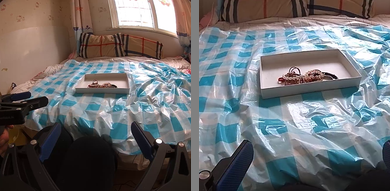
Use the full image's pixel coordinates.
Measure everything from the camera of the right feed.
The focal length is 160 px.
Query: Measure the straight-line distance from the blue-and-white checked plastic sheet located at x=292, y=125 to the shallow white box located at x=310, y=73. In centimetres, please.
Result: 21.4
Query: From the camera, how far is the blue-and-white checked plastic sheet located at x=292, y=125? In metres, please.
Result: 0.339
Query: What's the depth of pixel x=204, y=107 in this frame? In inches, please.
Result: 15.2
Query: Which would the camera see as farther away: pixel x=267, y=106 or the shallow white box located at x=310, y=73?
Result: shallow white box located at x=310, y=73
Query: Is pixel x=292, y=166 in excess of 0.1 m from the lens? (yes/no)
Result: Yes.
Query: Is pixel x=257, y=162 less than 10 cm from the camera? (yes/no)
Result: No.
